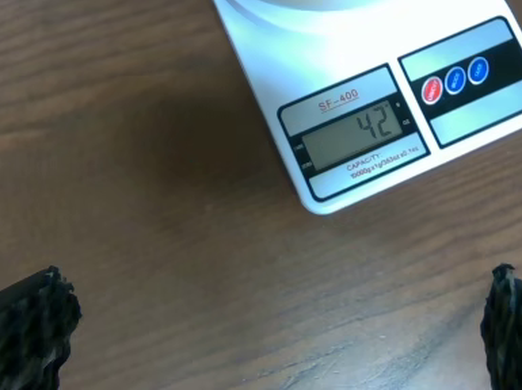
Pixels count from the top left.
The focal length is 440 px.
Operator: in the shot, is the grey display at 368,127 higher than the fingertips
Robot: yes
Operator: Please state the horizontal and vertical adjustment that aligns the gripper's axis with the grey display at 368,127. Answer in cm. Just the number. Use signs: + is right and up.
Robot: [4.6, -2.2]
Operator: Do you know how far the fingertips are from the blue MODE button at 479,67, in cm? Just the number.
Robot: 19.9
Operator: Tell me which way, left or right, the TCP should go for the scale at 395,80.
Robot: right
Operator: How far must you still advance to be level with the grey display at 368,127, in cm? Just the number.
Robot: 14.6
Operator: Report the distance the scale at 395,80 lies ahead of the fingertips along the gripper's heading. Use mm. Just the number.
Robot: 161
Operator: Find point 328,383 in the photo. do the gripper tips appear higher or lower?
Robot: higher
